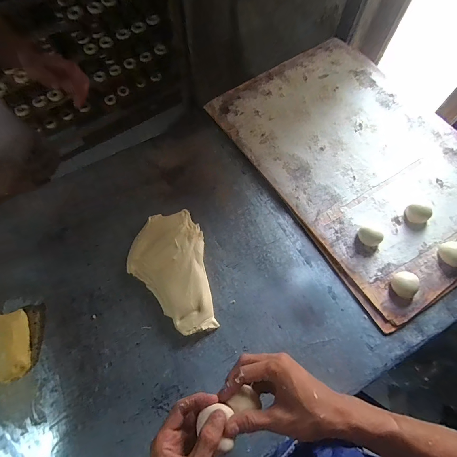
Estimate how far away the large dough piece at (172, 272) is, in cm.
50.8
